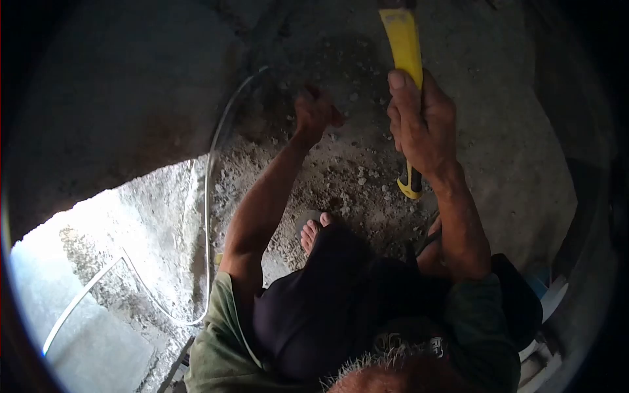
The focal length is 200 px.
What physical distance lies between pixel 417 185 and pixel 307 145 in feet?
0.660

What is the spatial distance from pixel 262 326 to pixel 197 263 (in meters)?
0.620

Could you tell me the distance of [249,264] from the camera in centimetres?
26.2

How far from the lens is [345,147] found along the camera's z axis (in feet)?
1.661

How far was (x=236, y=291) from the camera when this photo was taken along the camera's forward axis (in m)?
0.201

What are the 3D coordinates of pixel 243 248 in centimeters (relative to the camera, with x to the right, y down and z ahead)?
(-10.4, 6.4, 27.5)

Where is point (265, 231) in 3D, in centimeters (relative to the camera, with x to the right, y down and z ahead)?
(-7.7, 4.2, 30.9)

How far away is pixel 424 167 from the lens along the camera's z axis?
0.588 feet

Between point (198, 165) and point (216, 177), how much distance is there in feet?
0.220

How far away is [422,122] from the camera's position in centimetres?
15.2

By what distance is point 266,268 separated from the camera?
0.635 meters

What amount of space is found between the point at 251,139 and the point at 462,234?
0.510m

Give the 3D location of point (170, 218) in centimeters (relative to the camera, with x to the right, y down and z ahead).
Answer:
(-53.9, 5.2, 61.4)

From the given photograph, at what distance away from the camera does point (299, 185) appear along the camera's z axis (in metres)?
0.544

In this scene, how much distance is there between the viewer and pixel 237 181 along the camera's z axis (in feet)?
1.800

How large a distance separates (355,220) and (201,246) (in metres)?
0.523

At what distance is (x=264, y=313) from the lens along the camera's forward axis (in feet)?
0.558
